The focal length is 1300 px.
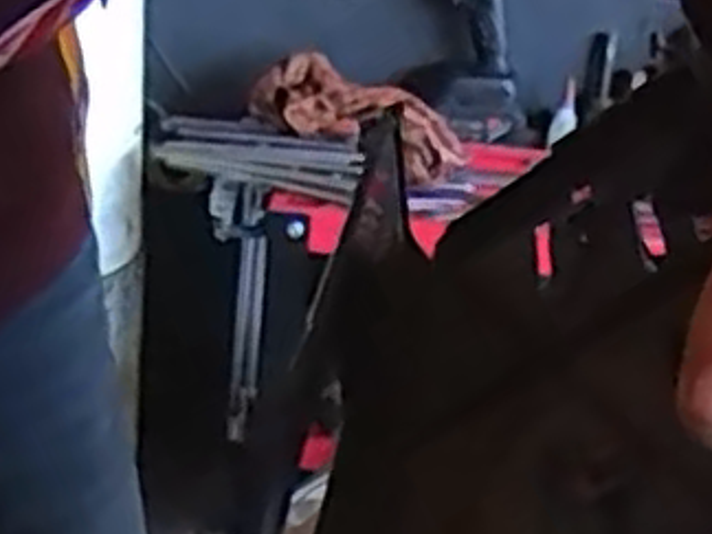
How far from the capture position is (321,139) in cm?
131.2

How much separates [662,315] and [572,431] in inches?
1.88

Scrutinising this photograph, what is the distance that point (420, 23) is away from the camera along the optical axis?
1415mm

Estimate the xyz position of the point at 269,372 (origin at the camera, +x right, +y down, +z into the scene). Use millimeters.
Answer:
(-83, 101, 1241)

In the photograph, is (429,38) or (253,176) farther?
(429,38)

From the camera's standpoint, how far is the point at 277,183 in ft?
4.035

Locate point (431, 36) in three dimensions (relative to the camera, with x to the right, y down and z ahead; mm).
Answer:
(82, -247, 1412)

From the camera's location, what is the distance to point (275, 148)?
4.327 ft

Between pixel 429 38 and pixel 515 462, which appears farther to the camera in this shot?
pixel 429 38

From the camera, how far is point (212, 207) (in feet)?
3.947

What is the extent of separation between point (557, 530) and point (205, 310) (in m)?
1.151

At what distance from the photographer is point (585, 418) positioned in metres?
0.317

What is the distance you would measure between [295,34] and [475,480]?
3.787 ft

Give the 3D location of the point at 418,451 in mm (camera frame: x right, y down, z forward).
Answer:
(17, 51, 359)

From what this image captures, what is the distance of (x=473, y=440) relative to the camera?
13.66 inches

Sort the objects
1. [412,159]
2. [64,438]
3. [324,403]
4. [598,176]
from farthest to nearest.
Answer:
[412,159], [324,403], [64,438], [598,176]

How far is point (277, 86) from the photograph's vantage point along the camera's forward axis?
53.08 inches

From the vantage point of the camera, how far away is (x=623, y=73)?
1445 millimetres

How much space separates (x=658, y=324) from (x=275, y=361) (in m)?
0.904

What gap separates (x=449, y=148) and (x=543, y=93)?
17.5 cm

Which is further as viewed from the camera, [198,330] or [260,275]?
[198,330]

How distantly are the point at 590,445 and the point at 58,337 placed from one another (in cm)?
31.7

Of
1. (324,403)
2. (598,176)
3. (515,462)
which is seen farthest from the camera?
(324,403)
